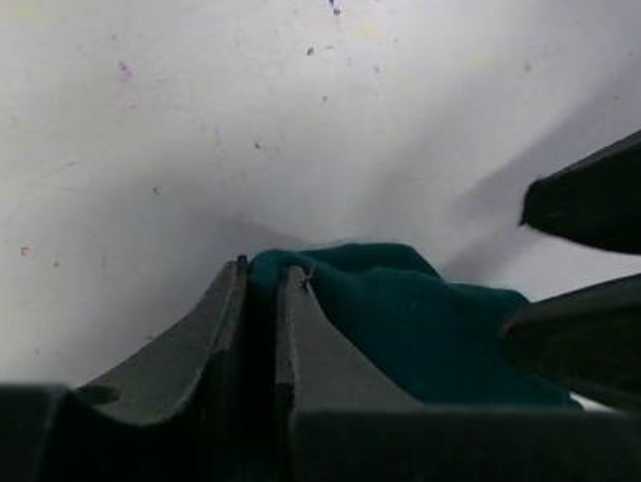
distance point <506, 342> and point <636, 93>
Give it in centimetres. 15.9 cm.
quick q: point <176, 36> farther from cam than point <444, 135>? Write 1 for yes and 0 for no. 0
If I'm looking through this camera, how far away is point <148, 329>? Give it in centimetres. 15.3 cm.
Point <636, 93> vs point <506, 342>: is the first one farther from the camera? Write 1 for yes and 0 for no. 1
distance from point <444, 135> to point <148, 329>? Give it in centimetres. 10.4 cm.
